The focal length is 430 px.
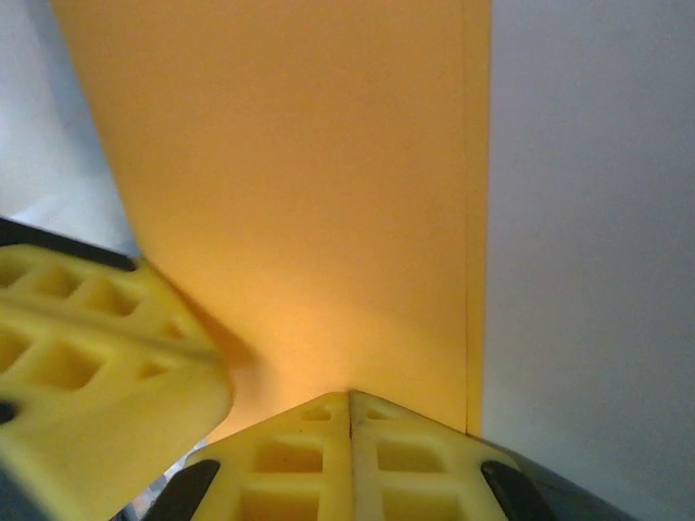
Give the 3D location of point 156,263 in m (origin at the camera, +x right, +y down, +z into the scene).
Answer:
(-0.047, 0.001, 0.107)

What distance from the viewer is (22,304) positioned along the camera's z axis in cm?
8.5

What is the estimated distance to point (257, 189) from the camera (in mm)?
79

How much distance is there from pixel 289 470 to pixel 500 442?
0.118 ft

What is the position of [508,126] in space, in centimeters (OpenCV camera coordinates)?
(1.9, -1.6, 5.0)

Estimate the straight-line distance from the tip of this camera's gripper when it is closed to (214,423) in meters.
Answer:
0.031

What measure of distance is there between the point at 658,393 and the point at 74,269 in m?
0.112

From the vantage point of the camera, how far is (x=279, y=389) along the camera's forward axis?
109 millimetres

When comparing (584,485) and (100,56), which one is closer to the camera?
(584,485)

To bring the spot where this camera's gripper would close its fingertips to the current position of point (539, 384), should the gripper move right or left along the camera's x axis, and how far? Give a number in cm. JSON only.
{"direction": "right", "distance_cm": 2.6}

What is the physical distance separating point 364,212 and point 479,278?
0.066 ft

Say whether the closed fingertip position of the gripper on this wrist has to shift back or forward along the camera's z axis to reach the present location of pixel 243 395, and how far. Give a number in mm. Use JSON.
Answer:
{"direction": "forward", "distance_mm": 27}

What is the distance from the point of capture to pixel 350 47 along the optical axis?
0.057 m

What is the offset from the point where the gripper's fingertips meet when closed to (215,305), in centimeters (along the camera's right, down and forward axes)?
(-3.3, -2.3, 1.1)

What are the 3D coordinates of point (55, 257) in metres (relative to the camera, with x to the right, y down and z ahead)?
(-0.068, -0.001, 0.099)

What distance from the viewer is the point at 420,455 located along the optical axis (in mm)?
72

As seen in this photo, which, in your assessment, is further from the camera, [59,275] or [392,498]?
[59,275]

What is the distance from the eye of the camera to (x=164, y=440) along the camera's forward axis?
8.6 centimetres

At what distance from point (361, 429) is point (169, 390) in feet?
0.127

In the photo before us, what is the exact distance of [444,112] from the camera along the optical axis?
0.053m

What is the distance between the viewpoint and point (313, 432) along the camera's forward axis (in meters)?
0.072

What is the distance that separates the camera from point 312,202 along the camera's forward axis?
73 millimetres

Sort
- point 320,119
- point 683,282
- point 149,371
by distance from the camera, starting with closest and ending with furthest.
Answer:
1. point 683,282
2. point 320,119
3. point 149,371

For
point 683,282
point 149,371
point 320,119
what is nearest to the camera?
point 683,282

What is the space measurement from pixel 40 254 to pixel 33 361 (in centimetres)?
3.2

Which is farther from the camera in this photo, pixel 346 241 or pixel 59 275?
pixel 59 275

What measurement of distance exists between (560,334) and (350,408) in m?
0.043
